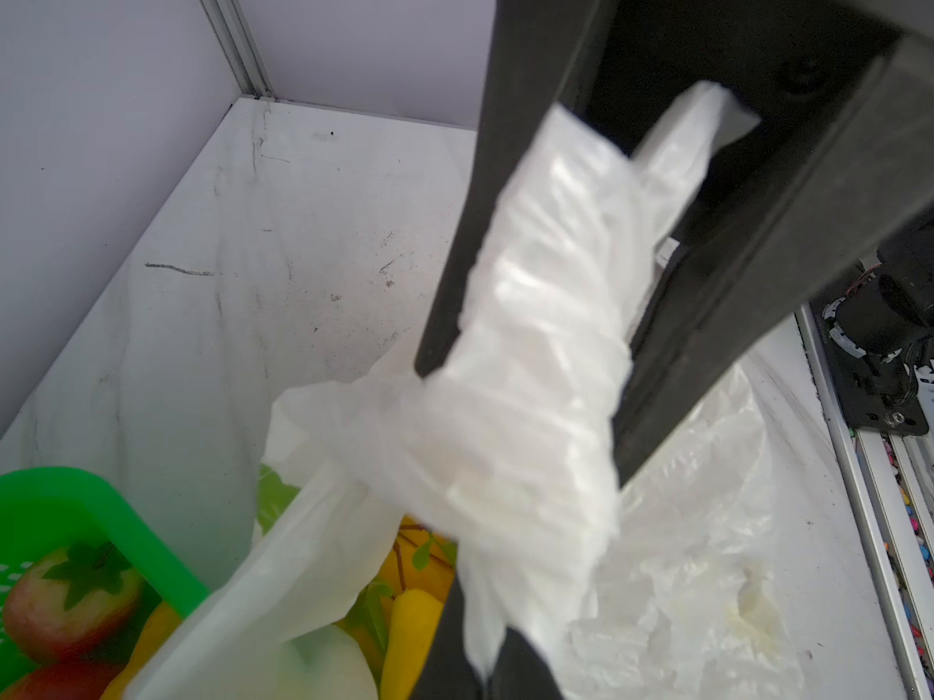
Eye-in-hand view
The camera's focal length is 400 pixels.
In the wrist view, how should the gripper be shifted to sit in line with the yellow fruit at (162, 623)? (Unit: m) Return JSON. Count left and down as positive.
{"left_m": 0.192, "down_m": 0.156}
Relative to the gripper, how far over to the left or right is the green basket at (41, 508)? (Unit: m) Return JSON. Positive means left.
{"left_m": 0.254}
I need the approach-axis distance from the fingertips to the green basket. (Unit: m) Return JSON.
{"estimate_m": 0.103}
